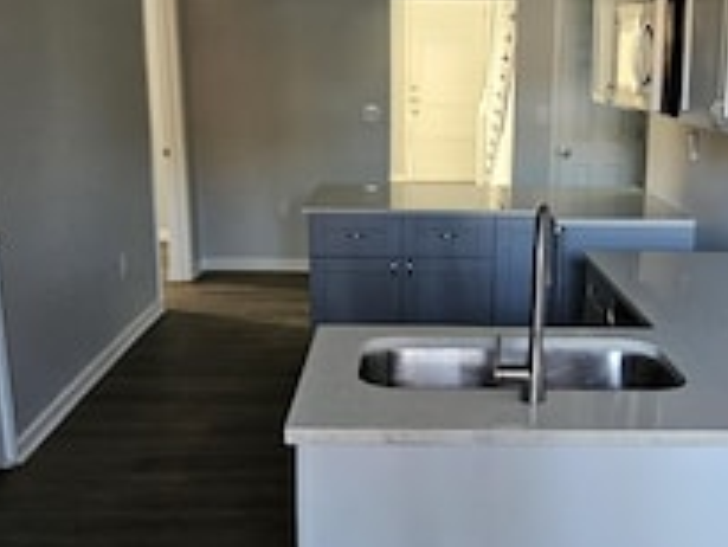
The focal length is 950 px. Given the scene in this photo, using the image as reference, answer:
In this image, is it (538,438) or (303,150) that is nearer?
(538,438)

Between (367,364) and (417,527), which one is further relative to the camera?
(367,364)

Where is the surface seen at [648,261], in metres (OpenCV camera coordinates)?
(1.00, -0.04, 3.24)

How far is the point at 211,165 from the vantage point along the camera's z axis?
22.3 ft

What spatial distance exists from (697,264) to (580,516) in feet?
5.44

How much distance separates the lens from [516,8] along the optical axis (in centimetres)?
639

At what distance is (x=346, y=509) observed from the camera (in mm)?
1786

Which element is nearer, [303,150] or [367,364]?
[367,364]

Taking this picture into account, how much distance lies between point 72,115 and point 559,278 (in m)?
2.25

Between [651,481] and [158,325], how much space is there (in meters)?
4.24

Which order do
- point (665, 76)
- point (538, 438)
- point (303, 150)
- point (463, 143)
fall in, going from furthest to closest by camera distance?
1. point (463, 143)
2. point (303, 150)
3. point (665, 76)
4. point (538, 438)

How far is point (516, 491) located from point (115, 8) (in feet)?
12.8

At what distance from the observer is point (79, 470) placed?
3.62 m

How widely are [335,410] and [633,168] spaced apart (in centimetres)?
526

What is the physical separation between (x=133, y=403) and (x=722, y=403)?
3.08 m

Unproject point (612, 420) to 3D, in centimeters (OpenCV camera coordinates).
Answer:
(47, 28, 174)

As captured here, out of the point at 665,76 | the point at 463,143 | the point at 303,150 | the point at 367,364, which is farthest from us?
the point at 463,143

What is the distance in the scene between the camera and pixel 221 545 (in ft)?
9.88

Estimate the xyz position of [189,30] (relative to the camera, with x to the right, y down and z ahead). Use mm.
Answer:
(-1140, -1638, 6599)

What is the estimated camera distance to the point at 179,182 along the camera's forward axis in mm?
6690

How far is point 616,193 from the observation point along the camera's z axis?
4743 millimetres

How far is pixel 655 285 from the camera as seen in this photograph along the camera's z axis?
2870 mm

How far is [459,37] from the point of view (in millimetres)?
8270
